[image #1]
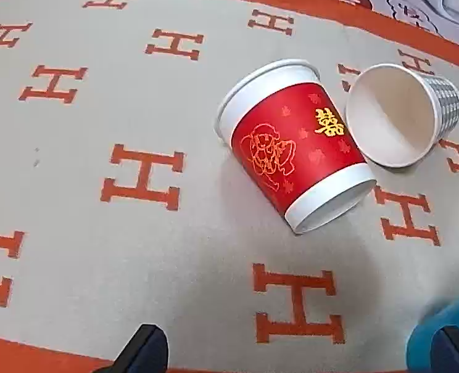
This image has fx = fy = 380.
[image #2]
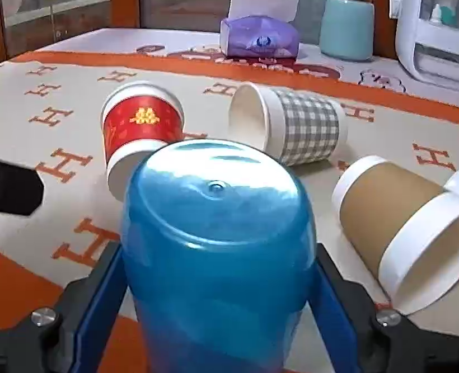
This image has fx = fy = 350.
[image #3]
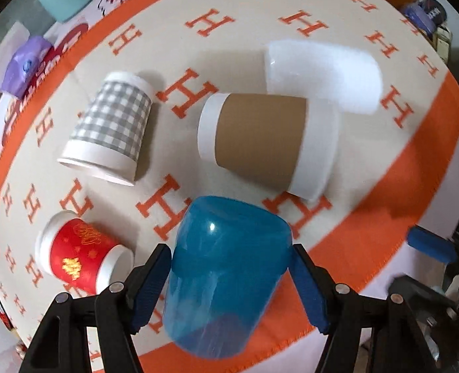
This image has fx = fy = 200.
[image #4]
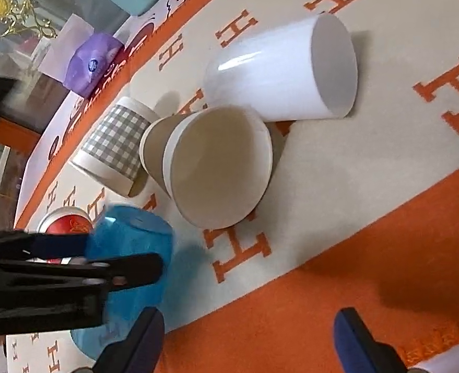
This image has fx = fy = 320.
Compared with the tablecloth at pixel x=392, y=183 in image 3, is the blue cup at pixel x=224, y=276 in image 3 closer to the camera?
yes
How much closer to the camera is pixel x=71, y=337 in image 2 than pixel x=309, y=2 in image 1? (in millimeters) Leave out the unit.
351
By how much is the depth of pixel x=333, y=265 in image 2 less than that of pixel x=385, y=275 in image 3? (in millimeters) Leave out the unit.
33
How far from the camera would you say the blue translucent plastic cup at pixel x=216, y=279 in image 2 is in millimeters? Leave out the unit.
81
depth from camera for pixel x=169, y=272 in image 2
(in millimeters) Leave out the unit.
83
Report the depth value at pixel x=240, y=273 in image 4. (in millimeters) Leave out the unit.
196
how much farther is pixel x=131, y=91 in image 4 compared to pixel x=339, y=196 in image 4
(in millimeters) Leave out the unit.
259
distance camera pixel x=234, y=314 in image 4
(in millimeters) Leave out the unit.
188
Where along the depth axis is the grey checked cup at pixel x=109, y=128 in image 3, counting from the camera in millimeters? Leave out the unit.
107
